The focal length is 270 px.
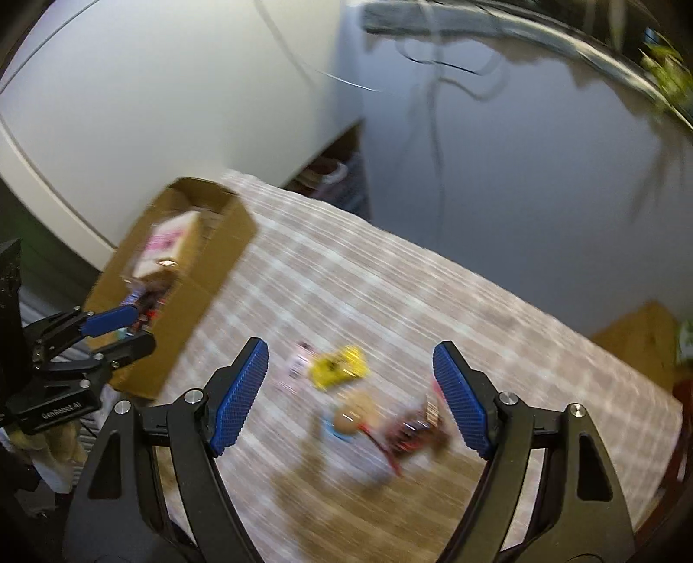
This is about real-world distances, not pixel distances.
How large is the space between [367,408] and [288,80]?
52.4 centimetres

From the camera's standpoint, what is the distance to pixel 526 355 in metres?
0.191

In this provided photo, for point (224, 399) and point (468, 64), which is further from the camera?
point (468, 64)

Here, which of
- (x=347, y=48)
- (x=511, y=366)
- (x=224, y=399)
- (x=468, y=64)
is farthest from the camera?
(x=347, y=48)

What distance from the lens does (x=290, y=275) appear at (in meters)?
0.270

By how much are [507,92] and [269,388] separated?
1.931 ft

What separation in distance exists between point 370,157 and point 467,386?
0.773 m

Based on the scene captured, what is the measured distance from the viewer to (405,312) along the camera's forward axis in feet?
0.762

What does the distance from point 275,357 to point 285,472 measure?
110mm

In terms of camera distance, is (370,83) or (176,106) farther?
(370,83)

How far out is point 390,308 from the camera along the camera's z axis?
23.7 centimetres

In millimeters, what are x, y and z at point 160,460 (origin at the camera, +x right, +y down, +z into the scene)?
(-209, 207, 183)

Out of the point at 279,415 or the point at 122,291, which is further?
the point at 122,291

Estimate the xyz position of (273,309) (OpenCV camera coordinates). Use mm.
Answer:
(-74, 35, 256)

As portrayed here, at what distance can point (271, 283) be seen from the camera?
0.270m

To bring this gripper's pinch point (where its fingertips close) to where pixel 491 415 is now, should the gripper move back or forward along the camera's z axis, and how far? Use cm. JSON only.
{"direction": "back", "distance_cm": 6.5}

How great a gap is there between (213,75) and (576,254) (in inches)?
33.50

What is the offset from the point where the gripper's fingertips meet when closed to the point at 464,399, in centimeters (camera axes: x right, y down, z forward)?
(3.9, 0.7, -5.1)

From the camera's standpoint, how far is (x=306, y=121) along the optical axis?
0.490m

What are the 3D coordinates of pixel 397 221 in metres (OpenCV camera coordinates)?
(0.176, -0.185, 0.928)

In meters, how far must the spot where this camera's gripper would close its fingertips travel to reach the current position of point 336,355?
0.099

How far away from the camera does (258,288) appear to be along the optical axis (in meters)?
0.270

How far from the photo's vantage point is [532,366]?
7.28 inches

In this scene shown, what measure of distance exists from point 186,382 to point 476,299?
0.304 metres

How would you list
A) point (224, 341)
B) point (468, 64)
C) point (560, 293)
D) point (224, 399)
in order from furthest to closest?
point (560, 293)
point (468, 64)
point (224, 341)
point (224, 399)

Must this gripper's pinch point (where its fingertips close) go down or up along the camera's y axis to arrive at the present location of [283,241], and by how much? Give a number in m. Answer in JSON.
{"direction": "up", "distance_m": 0.073}

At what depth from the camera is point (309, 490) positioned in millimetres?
168
